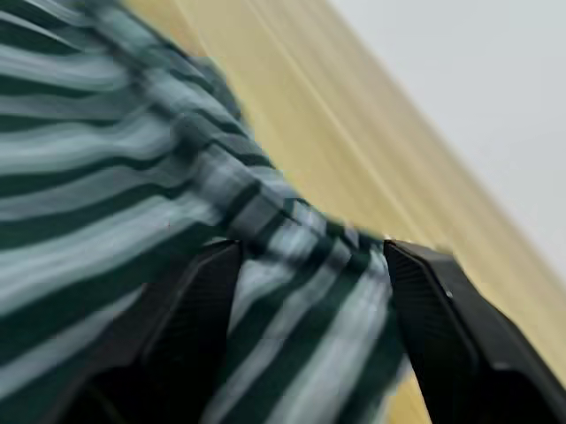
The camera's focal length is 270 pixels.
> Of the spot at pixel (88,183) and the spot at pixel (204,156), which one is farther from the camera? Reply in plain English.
Farther: the spot at pixel (204,156)
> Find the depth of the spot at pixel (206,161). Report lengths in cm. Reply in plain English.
About 11.0 centimetres.
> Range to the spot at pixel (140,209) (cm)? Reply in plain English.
Its depth is about 9.3 centimetres.
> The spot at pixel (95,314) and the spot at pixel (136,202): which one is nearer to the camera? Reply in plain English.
The spot at pixel (95,314).
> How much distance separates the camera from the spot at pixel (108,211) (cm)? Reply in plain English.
8.6 centimetres.
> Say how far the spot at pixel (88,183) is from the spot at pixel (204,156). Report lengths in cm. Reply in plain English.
About 4.1 centimetres apart.
